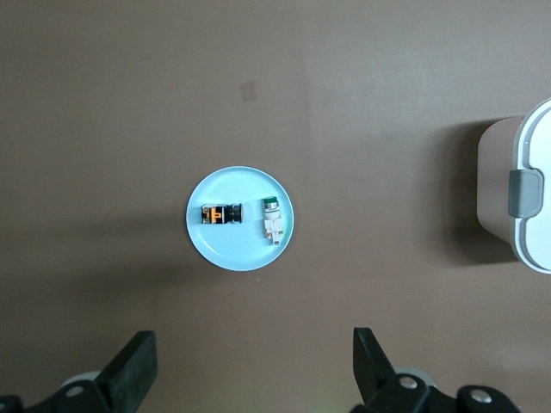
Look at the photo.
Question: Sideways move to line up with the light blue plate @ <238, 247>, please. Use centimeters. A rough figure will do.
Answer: left 6 cm

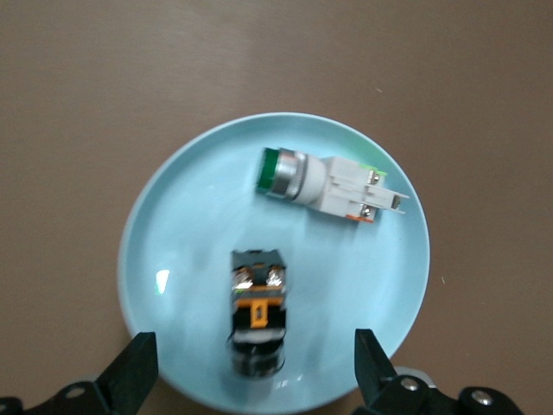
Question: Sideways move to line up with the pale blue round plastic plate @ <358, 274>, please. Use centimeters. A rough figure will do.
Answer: right 6 cm

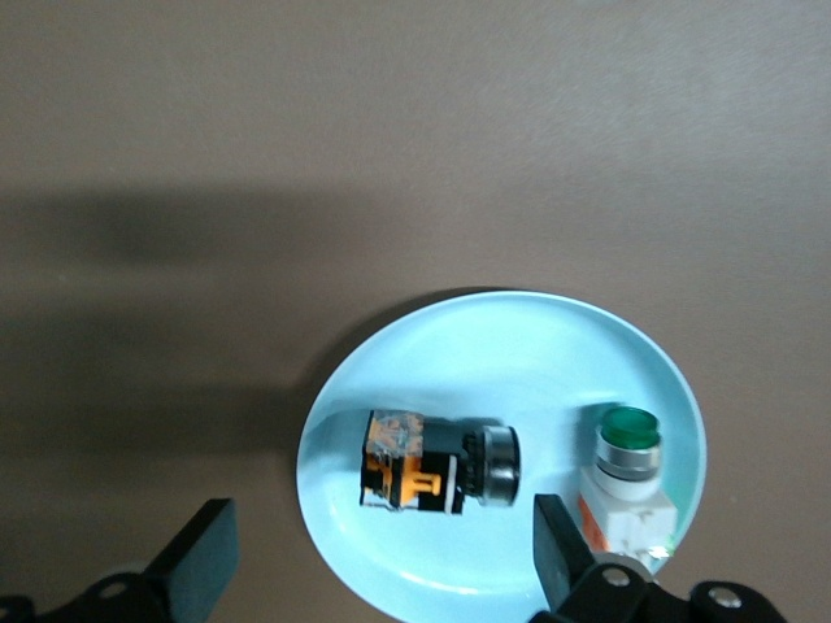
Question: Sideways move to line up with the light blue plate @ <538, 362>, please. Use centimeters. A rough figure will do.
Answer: right 6 cm

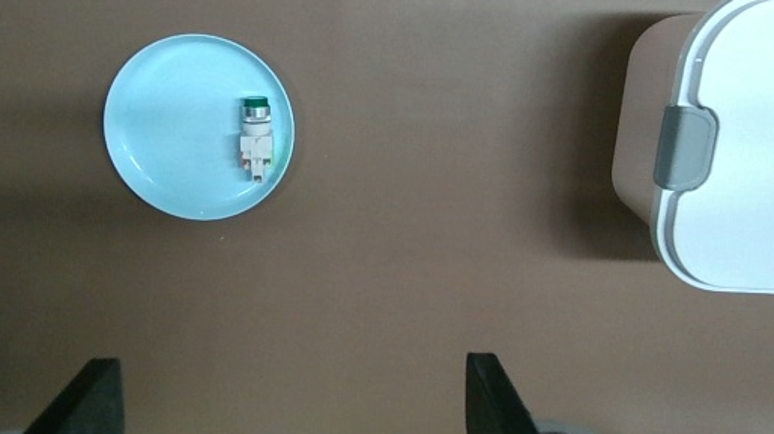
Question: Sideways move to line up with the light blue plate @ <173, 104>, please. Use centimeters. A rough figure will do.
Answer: left 15 cm

